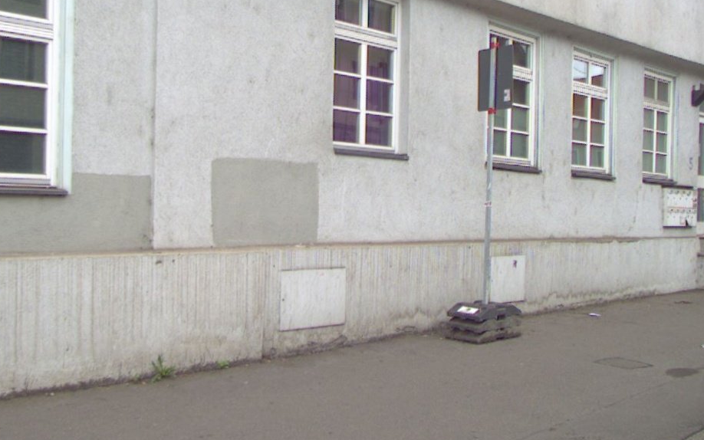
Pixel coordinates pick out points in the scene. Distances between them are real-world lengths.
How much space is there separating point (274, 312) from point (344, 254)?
3.19 feet

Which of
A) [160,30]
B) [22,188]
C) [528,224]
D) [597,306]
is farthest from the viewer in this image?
[597,306]

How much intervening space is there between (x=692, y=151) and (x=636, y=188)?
2037mm

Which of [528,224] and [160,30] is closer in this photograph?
[160,30]

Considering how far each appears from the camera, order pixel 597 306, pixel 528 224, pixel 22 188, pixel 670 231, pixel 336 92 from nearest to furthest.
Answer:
pixel 22 188 → pixel 336 92 → pixel 528 224 → pixel 597 306 → pixel 670 231

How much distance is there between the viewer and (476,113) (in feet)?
29.4

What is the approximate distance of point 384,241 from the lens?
7778 millimetres

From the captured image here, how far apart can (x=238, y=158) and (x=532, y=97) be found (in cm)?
488

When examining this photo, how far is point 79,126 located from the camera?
5.47m

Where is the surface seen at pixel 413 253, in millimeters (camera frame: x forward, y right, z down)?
(8004, 623, 333)

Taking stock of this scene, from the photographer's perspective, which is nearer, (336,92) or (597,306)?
(336,92)

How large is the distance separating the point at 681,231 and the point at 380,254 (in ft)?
23.3

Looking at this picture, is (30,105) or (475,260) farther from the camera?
(475,260)

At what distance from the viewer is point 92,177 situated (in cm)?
555

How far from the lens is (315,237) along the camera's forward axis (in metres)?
7.12

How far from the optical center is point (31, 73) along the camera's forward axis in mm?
5273

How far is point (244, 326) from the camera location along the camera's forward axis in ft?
20.9

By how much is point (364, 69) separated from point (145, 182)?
2820 mm

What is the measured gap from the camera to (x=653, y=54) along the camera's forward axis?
1201 cm

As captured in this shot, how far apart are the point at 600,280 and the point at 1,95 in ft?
27.5

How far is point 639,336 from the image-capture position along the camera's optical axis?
8.37 meters

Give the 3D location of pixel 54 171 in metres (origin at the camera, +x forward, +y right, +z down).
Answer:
(5.42, -2.20, -0.35)

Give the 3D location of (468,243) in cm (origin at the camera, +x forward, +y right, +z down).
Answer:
(867, 127, 25)
